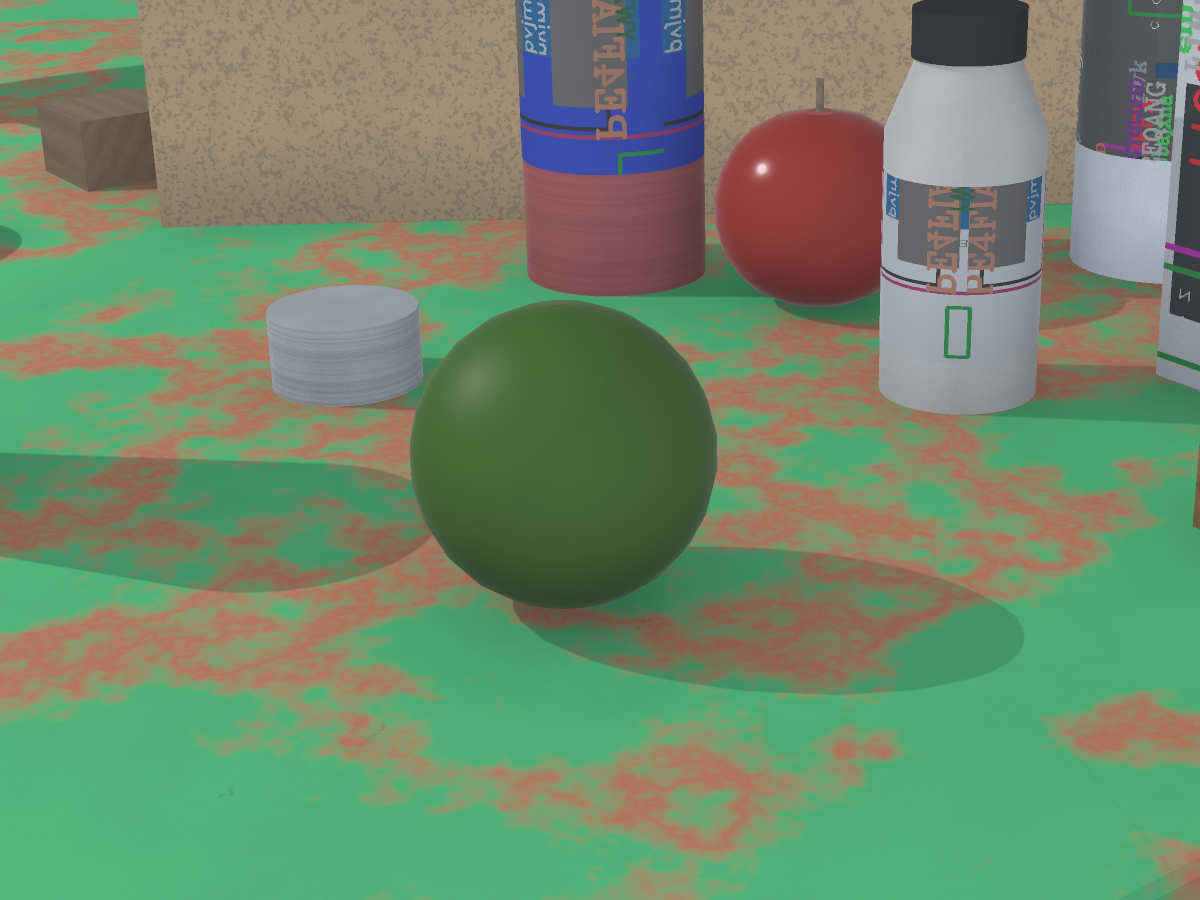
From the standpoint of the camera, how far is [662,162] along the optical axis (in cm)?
65.5

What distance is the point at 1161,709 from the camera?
1.327ft

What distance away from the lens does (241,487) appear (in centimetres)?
52.5

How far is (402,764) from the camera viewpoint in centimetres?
39.3

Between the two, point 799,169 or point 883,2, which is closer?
point 799,169

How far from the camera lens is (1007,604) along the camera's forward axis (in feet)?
1.475

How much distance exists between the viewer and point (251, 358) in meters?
0.620

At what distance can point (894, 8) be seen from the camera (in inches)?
28.80

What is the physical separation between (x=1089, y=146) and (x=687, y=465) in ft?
0.963

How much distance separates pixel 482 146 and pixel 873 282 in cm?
18.3

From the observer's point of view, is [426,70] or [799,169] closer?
[799,169]

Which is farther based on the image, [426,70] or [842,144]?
[426,70]

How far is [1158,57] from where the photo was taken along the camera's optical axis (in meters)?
0.638

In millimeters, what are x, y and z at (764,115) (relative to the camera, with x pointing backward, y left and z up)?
(-746, -59, 121)

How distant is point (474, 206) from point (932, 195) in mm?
258

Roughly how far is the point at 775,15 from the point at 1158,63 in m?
0.149

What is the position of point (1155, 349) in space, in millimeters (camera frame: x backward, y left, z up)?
(-603, -162, 29)
